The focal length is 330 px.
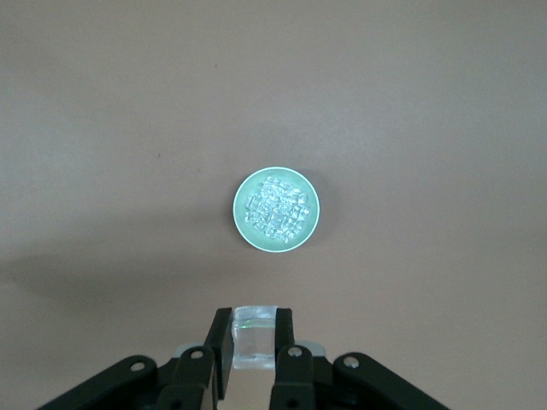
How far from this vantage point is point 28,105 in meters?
0.546

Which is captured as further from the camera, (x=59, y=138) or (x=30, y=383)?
(x=30, y=383)

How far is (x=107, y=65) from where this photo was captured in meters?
0.540

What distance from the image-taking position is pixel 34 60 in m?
0.538

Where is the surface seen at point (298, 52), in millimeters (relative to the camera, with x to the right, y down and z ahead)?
(38, -252, 540)

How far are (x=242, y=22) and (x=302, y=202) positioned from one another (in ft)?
1.015

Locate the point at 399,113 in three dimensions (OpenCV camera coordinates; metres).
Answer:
(0.208, -0.156, 0.552)

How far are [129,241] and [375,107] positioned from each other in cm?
47.9

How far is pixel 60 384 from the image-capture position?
1.985 ft

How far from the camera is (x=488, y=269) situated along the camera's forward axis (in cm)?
58.5

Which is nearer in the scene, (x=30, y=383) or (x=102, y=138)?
(x=102, y=138)

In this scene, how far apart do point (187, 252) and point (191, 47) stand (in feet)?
1.126

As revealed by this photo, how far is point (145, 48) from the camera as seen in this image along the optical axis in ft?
1.762

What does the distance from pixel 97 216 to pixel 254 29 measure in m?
0.412

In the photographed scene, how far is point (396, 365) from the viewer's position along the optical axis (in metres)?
0.605

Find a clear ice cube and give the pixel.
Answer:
(254, 343)

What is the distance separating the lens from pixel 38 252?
575mm
